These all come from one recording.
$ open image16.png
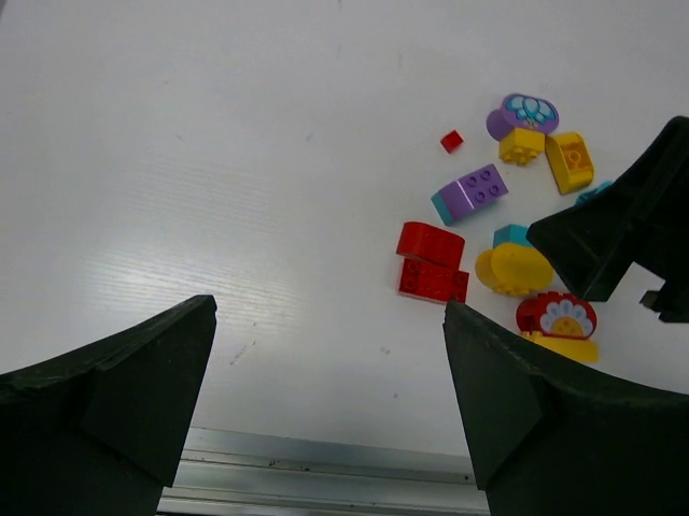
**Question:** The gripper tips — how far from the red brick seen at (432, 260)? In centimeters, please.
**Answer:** 25.2 cm.

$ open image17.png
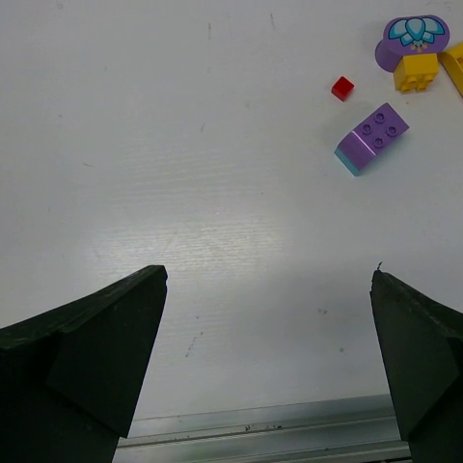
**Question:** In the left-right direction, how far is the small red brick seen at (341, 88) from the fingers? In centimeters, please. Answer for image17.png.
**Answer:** Right 6.2 cm.

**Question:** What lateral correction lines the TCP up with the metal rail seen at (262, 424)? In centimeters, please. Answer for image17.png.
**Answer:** Left 1.2 cm.

